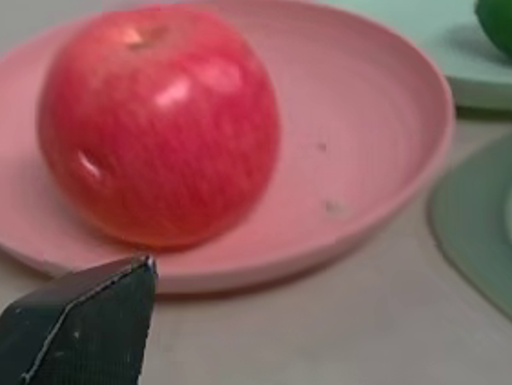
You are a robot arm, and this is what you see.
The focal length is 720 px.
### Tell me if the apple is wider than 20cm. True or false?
False

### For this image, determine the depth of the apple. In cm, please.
21.1cm

